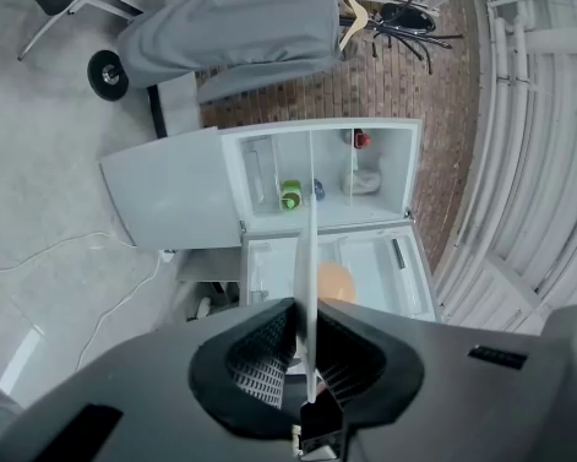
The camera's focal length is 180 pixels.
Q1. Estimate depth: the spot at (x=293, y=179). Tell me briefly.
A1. From the viewpoint of this photo, the spot at (x=293, y=179) is 1.157m away.

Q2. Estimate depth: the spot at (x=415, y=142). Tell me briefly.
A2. From the viewpoint of this photo, the spot at (x=415, y=142) is 0.616m away.

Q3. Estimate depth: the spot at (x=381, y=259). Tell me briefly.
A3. From the viewpoint of this photo, the spot at (x=381, y=259) is 0.698m away.

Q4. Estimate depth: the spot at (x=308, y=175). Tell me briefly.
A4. From the viewpoint of this photo, the spot at (x=308, y=175) is 1.141m away.

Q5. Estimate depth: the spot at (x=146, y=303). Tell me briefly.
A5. From the viewpoint of this photo, the spot at (x=146, y=303) is 0.965m away.

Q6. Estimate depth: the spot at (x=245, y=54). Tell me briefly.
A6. From the viewpoint of this photo, the spot at (x=245, y=54) is 0.511m away.

